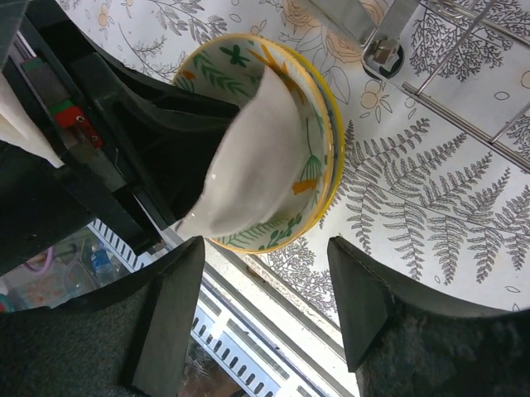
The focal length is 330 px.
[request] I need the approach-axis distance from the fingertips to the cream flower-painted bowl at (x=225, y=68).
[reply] 10.2 cm
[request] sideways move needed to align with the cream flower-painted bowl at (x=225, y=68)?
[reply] 2.4 cm to the left
